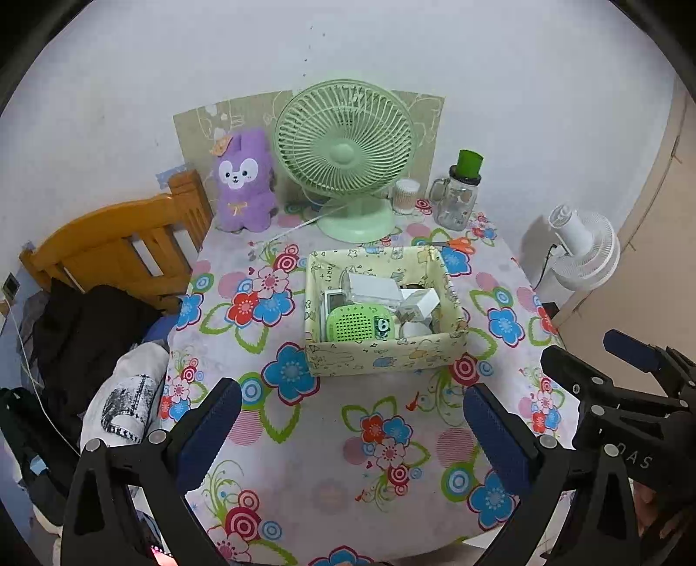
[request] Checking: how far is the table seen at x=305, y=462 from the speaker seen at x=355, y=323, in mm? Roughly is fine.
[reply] roughly 196 mm
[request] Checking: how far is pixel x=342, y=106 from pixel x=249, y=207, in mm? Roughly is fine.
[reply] roughly 301 mm
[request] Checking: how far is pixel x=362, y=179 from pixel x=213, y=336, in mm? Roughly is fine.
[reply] roughly 345 mm
